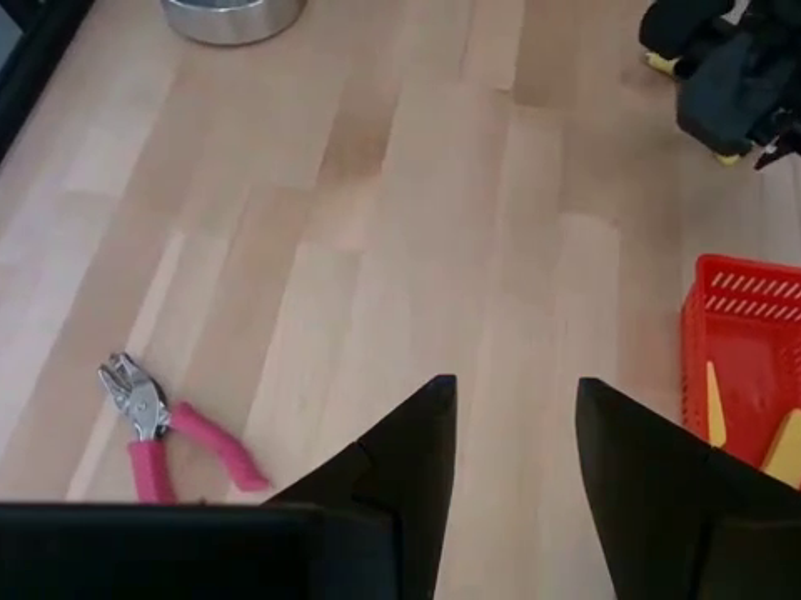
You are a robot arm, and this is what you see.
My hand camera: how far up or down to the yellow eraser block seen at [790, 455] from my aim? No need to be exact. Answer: Down by 15 cm
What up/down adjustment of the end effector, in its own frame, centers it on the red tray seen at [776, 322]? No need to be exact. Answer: Down by 9 cm
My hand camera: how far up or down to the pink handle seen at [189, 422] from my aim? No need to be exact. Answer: Down by 13 cm
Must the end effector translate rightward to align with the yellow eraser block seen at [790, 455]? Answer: Yes
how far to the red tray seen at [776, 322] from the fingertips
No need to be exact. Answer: Approximately 35 cm
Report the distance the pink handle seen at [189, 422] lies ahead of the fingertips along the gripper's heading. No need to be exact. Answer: Approximately 19 cm
